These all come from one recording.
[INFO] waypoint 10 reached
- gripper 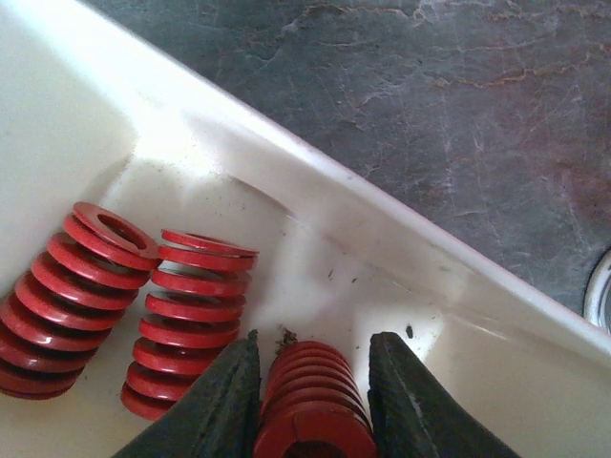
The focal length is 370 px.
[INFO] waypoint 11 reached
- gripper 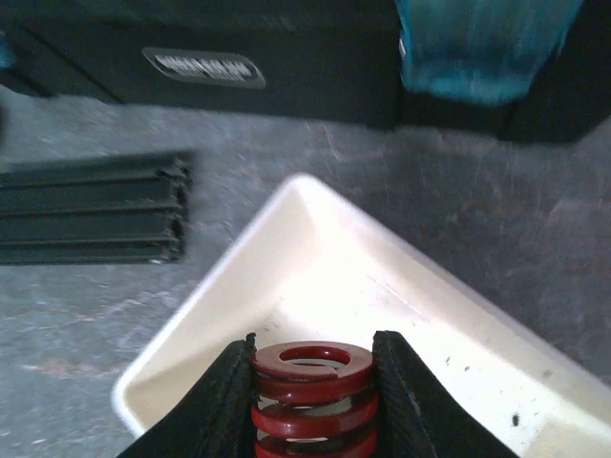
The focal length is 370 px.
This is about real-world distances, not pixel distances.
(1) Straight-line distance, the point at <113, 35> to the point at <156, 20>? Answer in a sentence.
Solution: Going straight from the point at <113, 35> to the point at <156, 20> covers 4.2 centimetres.
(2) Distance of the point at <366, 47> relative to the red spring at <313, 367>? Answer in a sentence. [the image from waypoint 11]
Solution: The 3D distance between the red spring at <313, 367> and the point at <366, 47> comes to 12.1 centimetres.
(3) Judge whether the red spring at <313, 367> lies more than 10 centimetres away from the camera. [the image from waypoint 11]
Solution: no
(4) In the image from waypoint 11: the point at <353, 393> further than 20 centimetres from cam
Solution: no
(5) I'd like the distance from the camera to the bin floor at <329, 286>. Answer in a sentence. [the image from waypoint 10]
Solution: From the lens, the bin floor at <329, 286> is about 13.5 centimetres away.
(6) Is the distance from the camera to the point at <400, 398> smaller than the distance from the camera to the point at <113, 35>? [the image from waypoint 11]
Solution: yes
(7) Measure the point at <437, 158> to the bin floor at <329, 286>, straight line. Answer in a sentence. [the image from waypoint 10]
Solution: Taking depth into account, the point at <437, 158> and the bin floor at <329, 286> are 6.3 centimetres apart.
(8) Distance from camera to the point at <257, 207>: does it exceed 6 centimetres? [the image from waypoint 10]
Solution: yes
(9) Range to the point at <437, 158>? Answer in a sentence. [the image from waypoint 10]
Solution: In camera coordinates, the point at <437, 158> has a depth of 14.1 centimetres.
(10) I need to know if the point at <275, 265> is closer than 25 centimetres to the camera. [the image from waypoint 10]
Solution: yes
